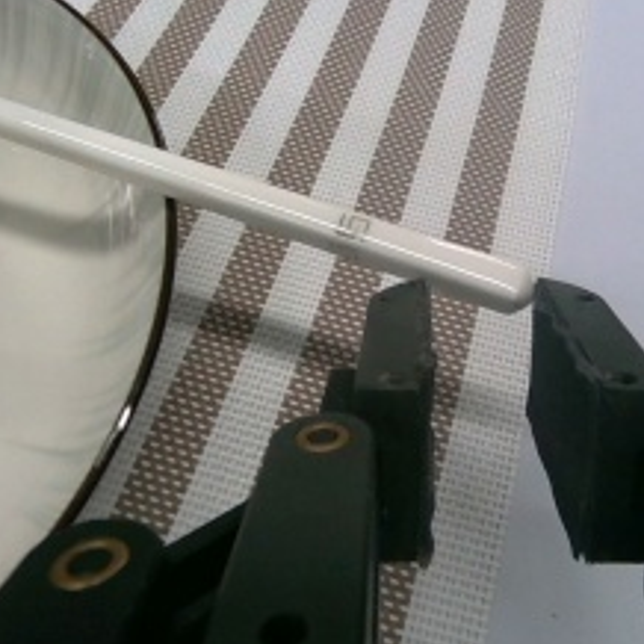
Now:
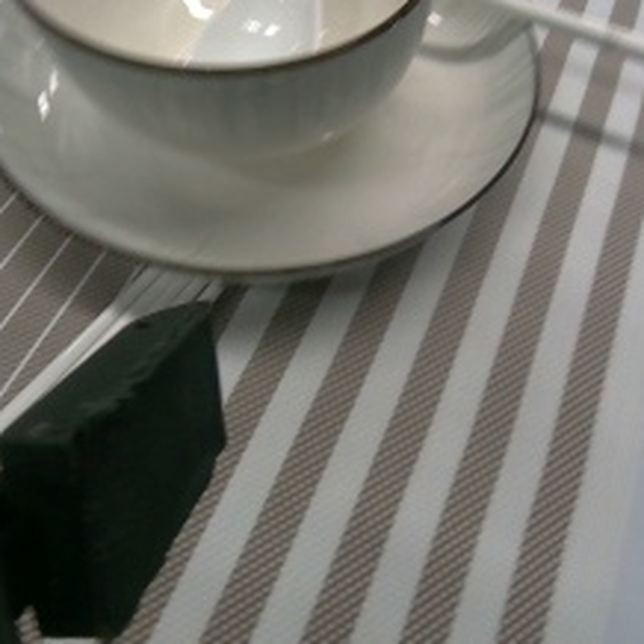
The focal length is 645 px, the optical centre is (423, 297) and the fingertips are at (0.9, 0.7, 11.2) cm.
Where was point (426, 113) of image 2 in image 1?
[2, 359]
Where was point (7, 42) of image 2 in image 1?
out of view
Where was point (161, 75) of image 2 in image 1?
out of view
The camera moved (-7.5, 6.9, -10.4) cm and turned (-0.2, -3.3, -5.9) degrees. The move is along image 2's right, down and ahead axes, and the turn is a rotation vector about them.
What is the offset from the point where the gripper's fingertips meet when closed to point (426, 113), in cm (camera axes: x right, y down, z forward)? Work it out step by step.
In image 1: (2, 359)
Lens distortion: small
With the camera's turn undone = (2, 359) rotated by (0.2, 3.3, 5.9) degrees = (49, 314)
Disparity in x = 49 - 426 = -377 px
Pixels from centre = 49 - 423 = -374 px
Depth = (focal length · move right - pixels from centre · move ahead) / disparity = (645 · (-7.5) - (-374) · (-10.4)) / (-377) = (-4837.5 - 3889.6) / (-377) = -8727.1 / (-377) = 23.1 cm
Right of the camera = (x - centre x) · depth / focal length = (426 - 423) · 23.1 / 645 = 0.1 cm
Down from the camera = (y - centre y) · depth / focal length = (113 - 297) · 23.1 / 645 = -6.6 cm
Offset = (right, down, depth) - fingertips = (0.1, -6.6, 23.1) - (0.9, 0.7, 11.2) = (-0.8, -7.3, 11.9) cm
Between the fingers? no
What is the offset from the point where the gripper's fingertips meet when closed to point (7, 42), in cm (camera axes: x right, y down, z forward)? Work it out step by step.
In image 1: out of view, so can't triangulate
Estimated depth ≈ 20.5 cm
Right of the camera ≈ -13.4 cm
Down from the camera ≈ -8.2 cm
Offset = (right, down, depth) - fingertips = (-13.4, -8.2, 20.5) - (0.9, 0.7, 11.2) = (-14.3, -8.9, 9.3) cm
Between the fingers? no
